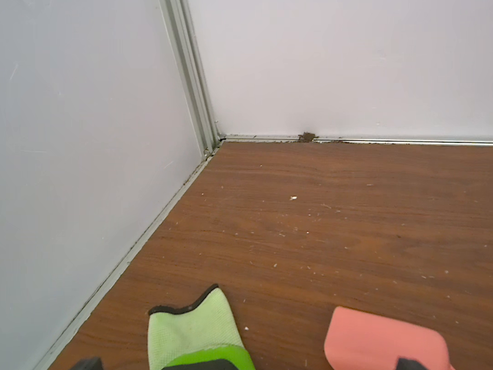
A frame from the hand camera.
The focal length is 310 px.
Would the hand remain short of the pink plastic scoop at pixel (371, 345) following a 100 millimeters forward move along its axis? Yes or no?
No
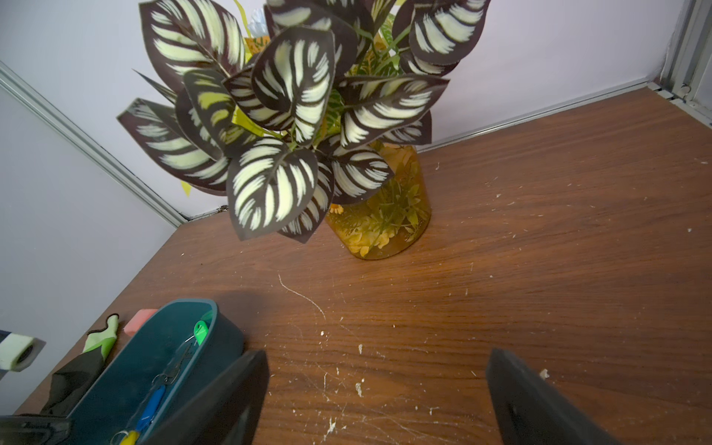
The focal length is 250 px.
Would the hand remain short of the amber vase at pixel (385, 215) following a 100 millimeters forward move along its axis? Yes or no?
Yes
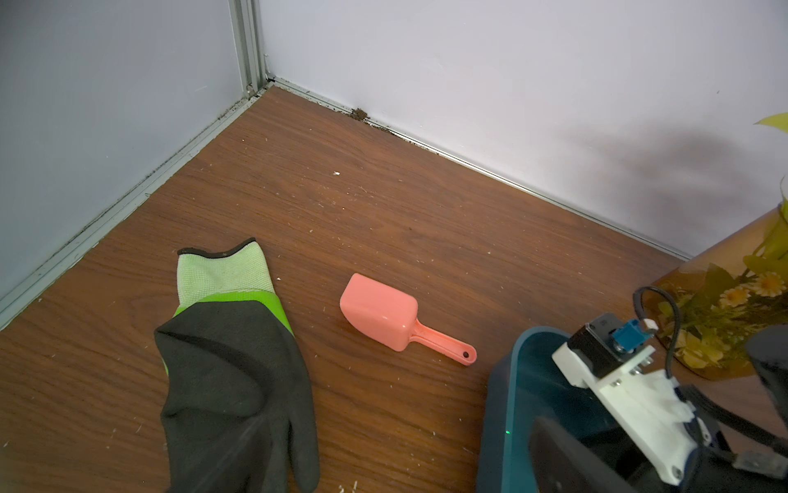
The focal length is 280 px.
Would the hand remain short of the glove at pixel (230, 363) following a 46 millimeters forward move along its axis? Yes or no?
Yes
